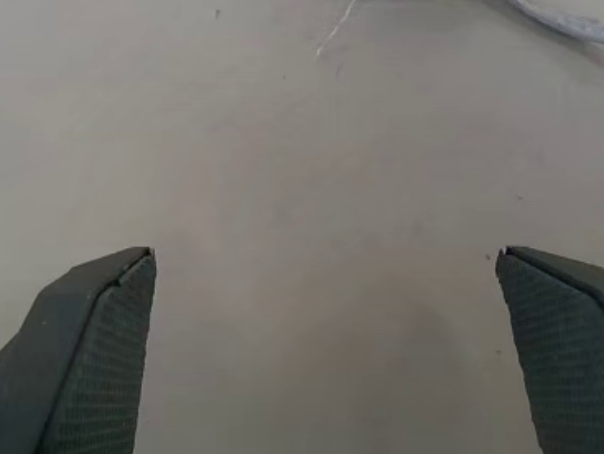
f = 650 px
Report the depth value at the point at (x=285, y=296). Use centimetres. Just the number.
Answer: 11.3
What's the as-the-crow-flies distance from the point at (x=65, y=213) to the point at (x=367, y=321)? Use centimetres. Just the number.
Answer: 5.8
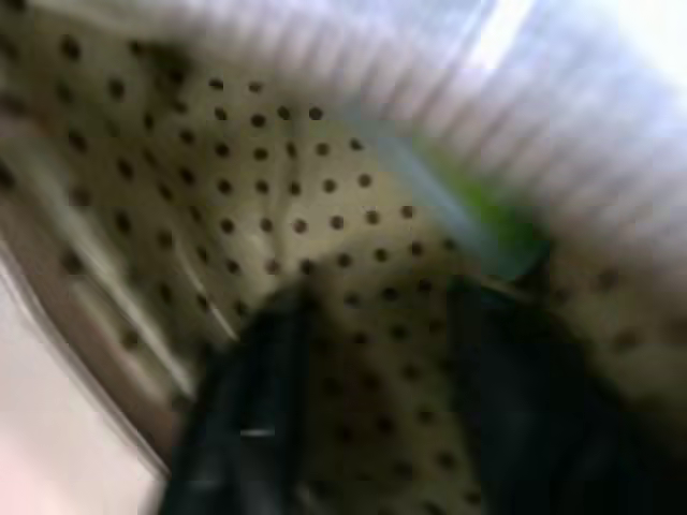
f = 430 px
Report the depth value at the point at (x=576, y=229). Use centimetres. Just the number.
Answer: 9.8
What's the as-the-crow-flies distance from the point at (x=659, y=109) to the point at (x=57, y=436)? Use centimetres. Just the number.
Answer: 19.5
